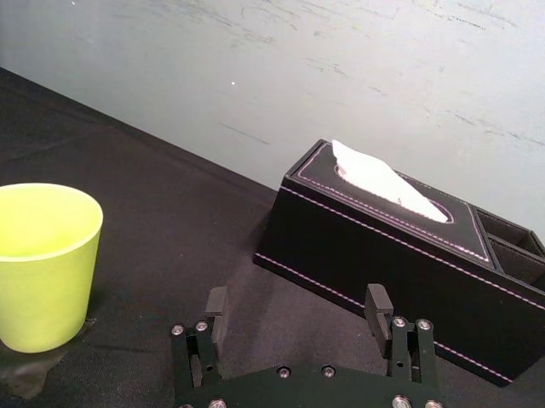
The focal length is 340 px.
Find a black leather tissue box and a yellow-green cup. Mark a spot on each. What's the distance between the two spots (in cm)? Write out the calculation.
Black leather tissue box: at (466, 272), depth ≈ 24.4 cm
Yellow-green cup: at (49, 221), depth ≈ 19.5 cm
Gap in the image plane ≈ 27.5 cm
Depth gap = 24.4 − 19.5 = 4.9 cm
Distance = √(gap in the image plane² + depth gap²) = √(27.5² + 4.9²) = 27.9 cm
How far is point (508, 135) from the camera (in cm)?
55.0
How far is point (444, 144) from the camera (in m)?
0.59
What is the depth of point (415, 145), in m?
0.60
